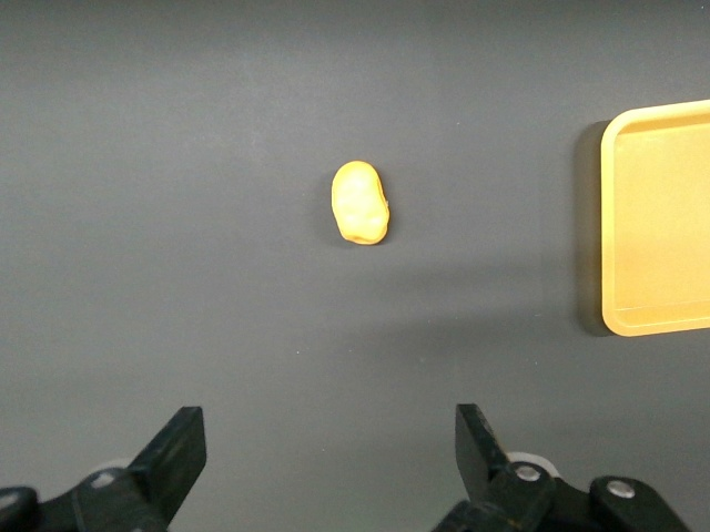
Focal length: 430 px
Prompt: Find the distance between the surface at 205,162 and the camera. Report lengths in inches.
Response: 19.7

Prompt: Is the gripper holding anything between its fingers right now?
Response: No, it's empty.

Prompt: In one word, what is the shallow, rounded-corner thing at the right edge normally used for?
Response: Holding

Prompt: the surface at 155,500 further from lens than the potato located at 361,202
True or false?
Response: false

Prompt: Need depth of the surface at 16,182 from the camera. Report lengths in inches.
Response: 19.9

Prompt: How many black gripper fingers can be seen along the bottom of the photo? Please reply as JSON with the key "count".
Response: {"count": 2}

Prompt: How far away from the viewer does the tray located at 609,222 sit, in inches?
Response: 19.1

